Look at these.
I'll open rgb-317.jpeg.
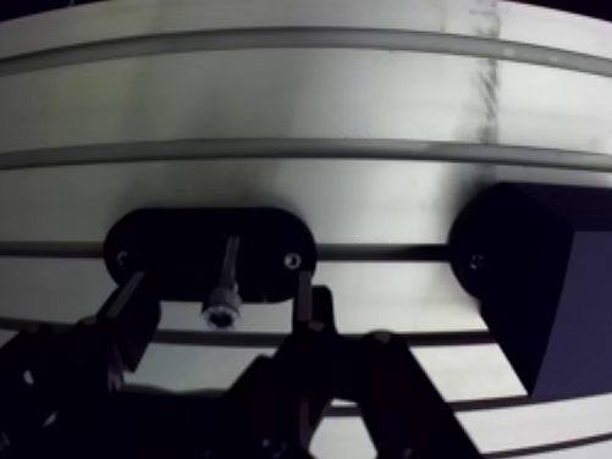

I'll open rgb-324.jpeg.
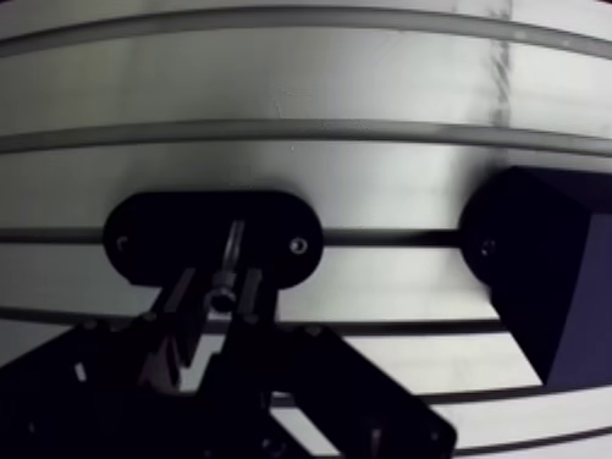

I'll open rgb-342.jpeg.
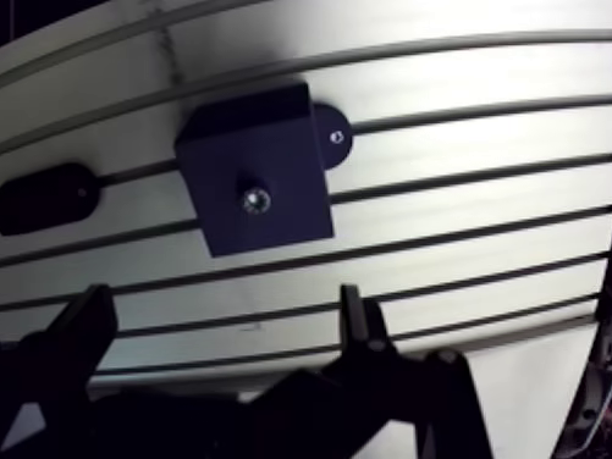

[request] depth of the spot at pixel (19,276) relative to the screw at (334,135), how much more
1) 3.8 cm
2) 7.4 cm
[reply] 2)
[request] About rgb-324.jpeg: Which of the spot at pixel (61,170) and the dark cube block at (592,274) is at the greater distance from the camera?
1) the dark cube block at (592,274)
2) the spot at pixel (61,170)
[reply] 2)
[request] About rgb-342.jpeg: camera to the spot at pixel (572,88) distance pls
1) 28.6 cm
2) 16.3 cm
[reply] 1)
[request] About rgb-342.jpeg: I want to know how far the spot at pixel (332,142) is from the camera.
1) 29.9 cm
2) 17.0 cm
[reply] 1)
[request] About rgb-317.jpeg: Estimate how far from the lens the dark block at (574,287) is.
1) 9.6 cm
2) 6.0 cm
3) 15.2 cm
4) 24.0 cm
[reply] 3)
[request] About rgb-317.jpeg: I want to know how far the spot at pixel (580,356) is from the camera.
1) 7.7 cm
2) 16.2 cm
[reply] 2)
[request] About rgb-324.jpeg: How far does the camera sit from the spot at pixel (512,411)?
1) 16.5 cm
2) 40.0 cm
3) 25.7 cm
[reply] 3)
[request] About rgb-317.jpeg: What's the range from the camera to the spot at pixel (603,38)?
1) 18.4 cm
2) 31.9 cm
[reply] 1)
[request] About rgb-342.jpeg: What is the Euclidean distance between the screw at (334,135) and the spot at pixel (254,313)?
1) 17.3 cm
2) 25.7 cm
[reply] 1)
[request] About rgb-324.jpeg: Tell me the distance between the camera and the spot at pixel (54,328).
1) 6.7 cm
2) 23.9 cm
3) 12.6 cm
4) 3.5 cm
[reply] 2)
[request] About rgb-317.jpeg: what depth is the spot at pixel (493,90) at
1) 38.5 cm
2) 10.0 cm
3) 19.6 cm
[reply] 3)
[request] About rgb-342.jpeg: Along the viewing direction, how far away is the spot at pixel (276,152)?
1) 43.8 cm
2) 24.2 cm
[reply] 2)
